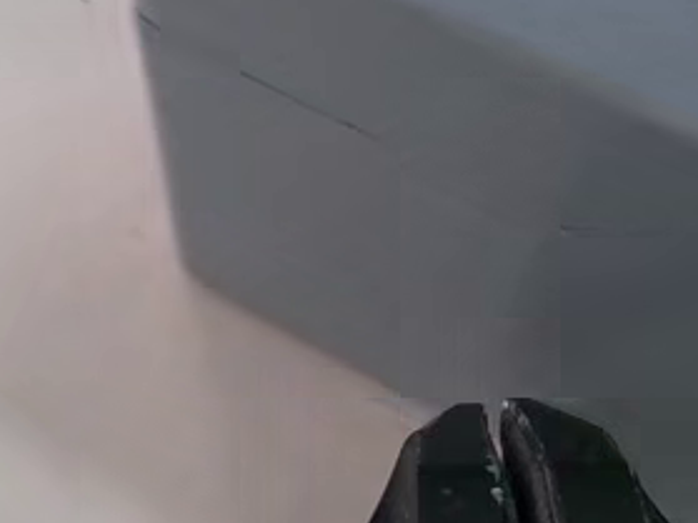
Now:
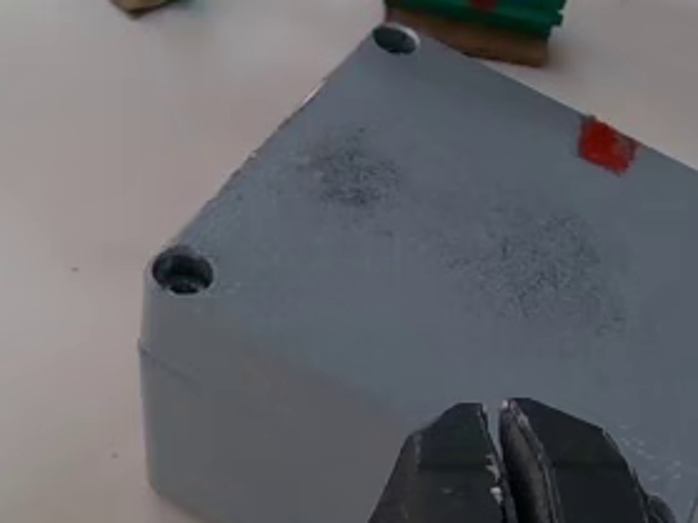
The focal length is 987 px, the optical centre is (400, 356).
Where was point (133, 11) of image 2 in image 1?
out of view
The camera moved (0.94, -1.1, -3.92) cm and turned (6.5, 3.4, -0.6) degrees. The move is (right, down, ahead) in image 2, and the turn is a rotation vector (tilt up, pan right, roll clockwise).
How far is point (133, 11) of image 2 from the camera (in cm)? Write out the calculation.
In image 1: out of view, so can't triangulate
Estimated depth ≈ 22.3 cm
